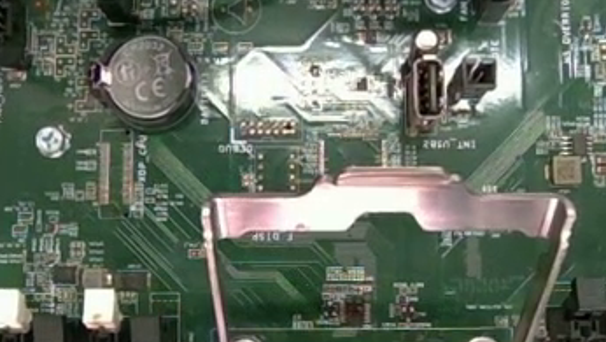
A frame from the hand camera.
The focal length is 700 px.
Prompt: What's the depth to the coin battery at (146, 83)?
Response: around 16.4 cm

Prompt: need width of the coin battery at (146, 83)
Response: around 2.4 cm

